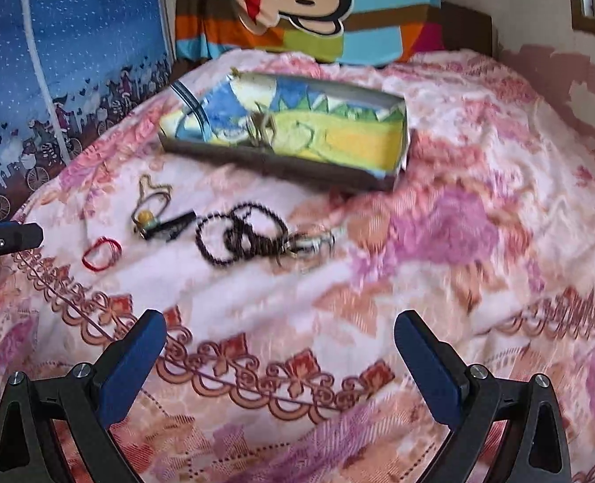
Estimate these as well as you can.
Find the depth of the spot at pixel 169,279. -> 0.195m
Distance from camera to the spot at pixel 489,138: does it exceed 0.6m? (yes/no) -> no
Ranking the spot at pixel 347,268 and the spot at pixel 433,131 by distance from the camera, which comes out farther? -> the spot at pixel 433,131
